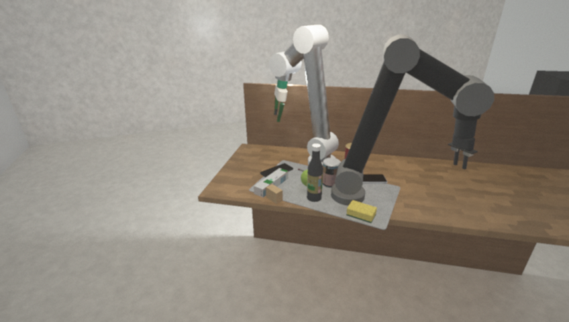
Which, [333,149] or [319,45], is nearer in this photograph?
[319,45]

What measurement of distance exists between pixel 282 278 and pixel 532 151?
1.50 meters

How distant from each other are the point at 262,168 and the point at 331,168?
1.208 feet

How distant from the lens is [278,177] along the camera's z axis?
132.0 cm

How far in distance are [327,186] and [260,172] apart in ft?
1.04

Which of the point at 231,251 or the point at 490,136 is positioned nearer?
the point at 490,136

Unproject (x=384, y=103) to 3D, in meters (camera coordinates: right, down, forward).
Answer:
(0.327, -0.188, 1.022)

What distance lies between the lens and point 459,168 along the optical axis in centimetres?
146.2

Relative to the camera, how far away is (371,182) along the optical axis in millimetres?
1339

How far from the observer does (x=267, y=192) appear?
1237 mm

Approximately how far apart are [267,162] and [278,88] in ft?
1.19

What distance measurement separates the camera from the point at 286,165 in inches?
58.47

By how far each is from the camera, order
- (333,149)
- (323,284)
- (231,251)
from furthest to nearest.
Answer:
(231,251) → (323,284) → (333,149)

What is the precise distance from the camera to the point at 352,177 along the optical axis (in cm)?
115.1

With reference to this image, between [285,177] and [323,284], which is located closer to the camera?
[285,177]

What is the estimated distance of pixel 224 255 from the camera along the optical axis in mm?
2052

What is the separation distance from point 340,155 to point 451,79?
2.381ft

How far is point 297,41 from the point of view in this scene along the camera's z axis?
127.5 cm

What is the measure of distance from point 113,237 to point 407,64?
2218 mm

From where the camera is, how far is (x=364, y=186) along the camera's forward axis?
1.33 m

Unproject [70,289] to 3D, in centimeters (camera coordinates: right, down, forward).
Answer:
(-125.6, 75.3, 182.3)

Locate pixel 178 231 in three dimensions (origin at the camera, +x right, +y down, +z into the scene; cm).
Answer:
(-77.5, 51.4, 228.0)

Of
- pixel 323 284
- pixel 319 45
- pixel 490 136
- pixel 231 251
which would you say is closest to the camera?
pixel 319 45
